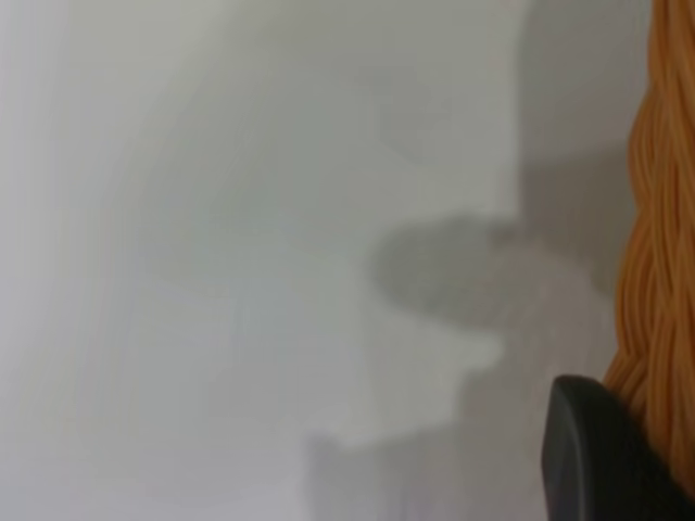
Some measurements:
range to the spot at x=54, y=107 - 0.23 meters
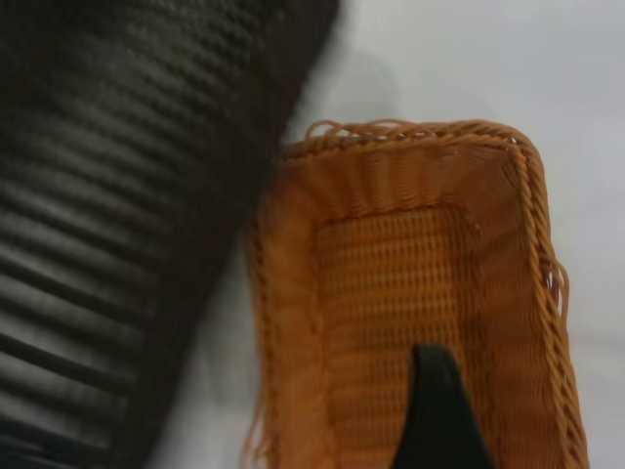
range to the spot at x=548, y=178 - 0.48 meters
